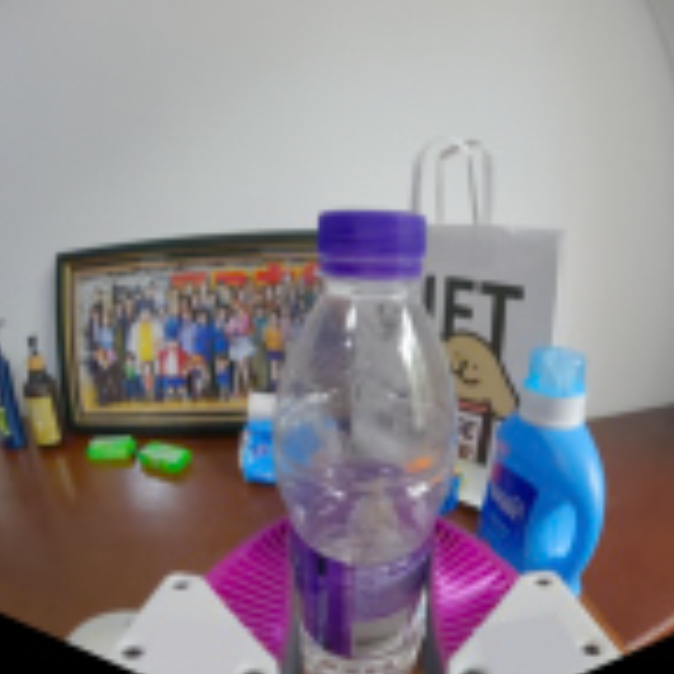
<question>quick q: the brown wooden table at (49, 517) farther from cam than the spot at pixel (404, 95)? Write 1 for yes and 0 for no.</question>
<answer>0</answer>
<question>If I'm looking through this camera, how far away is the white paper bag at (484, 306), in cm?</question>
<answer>The camera sees the white paper bag at (484, 306) at a depth of 42.7 cm.</answer>
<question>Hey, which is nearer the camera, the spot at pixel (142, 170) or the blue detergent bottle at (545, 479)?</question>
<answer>Of the spot at pixel (142, 170) and the blue detergent bottle at (545, 479), the one in front from the camera's view is the blue detergent bottle at (545, 479).</answer>
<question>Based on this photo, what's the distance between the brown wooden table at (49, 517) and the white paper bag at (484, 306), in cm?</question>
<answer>Between the brown wooden table at (49, 517) and the white paper bag at (484, 306), the distance is 62.0 cm.</answer>
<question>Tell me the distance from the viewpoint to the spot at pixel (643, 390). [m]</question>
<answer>Looking through the camera, the spot at pixel (643, 390) is about 0.851 m away.</answer>
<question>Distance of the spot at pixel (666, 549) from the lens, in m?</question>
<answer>The depth of the spot at pixel (666, 549) is 0.360 m.</answer>
